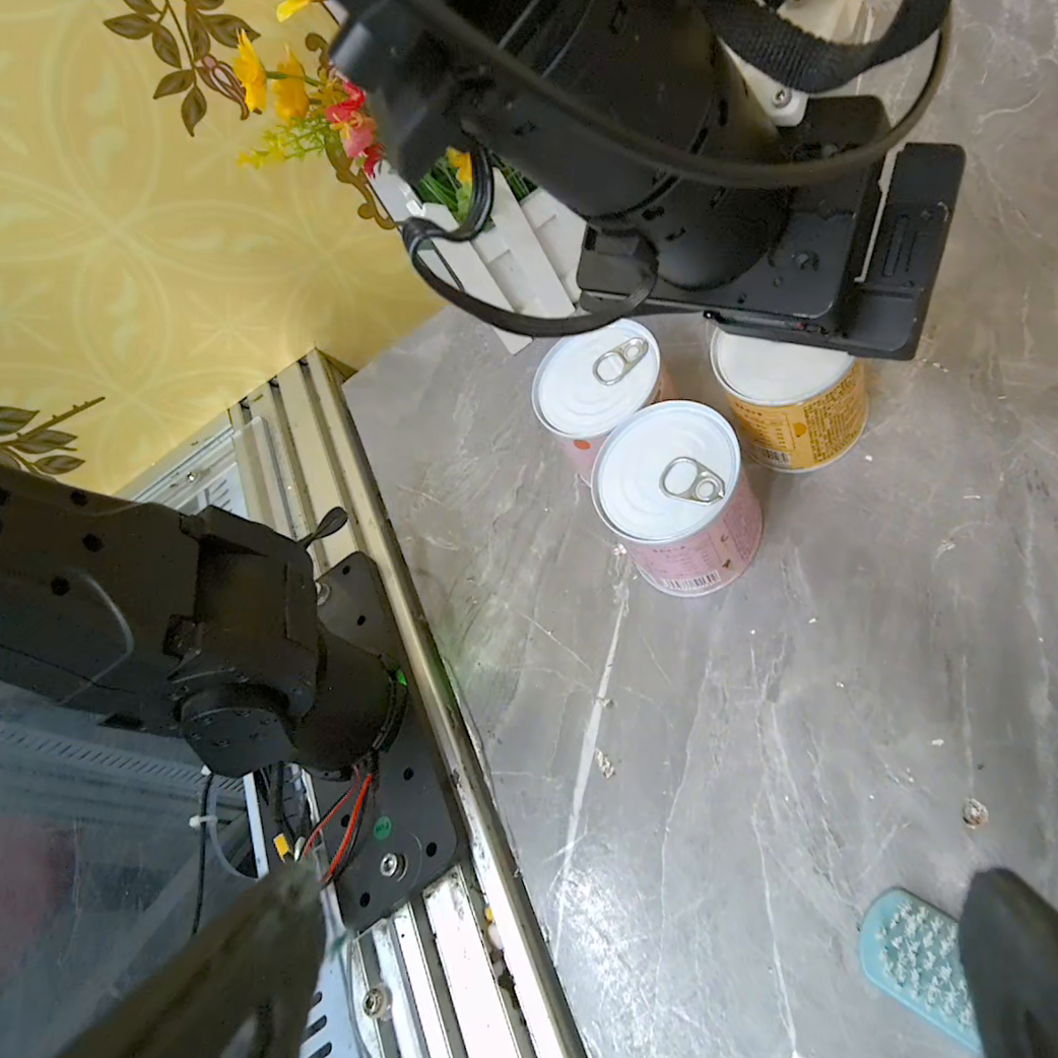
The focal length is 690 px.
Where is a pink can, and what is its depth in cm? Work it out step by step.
Location: (678, 506)
Edges: (606, 523), (743, 477)
Apparent span = √((743 − 606)² + (523 − 477)²) = 145 px
Real span ≈ 6.8 cm
Depth = focal length × real span ÷ apparent span = 690 × 6.8 ÷ 145 = 32.4 cm
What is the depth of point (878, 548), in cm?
34.4
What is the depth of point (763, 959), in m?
0.28
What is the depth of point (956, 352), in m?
0.38
